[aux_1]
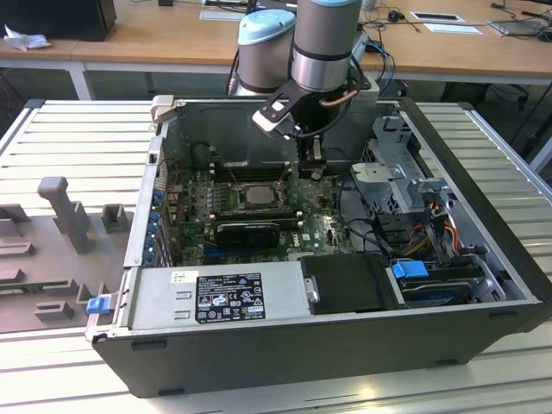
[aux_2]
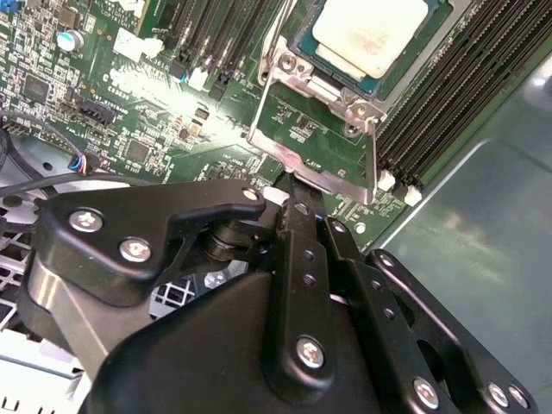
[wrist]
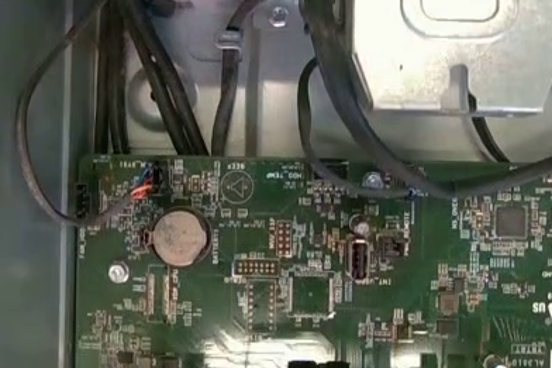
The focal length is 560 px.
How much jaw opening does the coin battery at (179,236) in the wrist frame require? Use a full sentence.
In reality, the coin battery at (179,236) in the wrist frame is 0.9 inches wide.

